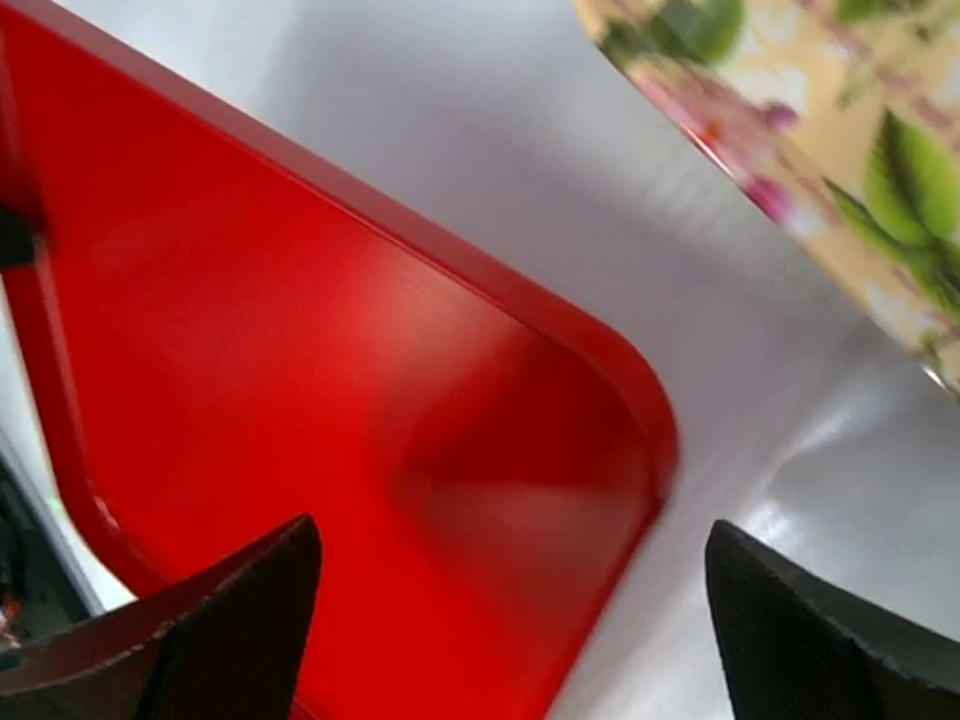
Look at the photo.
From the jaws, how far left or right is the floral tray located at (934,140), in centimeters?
7.6 centimeters right
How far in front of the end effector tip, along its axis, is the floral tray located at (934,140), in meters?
0.045 meters
